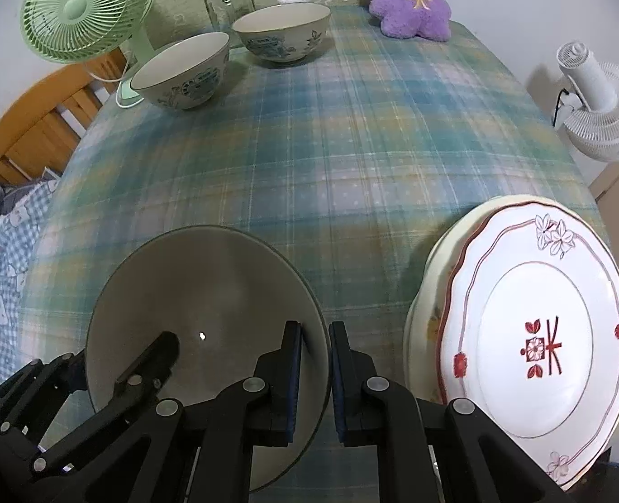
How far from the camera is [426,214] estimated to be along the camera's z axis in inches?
7.67

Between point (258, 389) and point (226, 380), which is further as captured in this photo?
point (226, 380)

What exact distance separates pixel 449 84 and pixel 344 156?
18.9 cm

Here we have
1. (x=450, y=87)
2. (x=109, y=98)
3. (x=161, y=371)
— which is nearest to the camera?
(x=161, y=371)

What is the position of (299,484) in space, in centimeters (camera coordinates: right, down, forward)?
(-0.7, 14.6, 12.9)

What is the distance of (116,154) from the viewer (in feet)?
0.92

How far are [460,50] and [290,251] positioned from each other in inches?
16.43

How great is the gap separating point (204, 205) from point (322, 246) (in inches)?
4.21

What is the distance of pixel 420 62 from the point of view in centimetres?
28.7

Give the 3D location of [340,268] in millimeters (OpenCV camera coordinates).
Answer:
(21, 11, 186)

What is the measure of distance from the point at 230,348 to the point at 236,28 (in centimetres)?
35.1

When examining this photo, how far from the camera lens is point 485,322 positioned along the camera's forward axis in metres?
0.13

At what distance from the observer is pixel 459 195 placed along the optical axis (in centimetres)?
19.8

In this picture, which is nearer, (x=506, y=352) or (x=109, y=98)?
(x=506, y=352)

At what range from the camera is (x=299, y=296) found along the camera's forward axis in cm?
11.2

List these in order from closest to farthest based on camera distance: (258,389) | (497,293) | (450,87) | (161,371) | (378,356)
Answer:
(258,389) → (161,371) → (497,293) → (378,356) → (450,87)

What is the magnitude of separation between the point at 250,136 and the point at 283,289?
0.617 ft

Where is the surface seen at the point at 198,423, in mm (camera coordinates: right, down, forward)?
(-31, 48, 63)

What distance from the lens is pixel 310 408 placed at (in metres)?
0.10

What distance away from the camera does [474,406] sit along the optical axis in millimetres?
62

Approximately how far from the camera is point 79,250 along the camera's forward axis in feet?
0.74

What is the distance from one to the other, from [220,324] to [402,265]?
0.12 meters
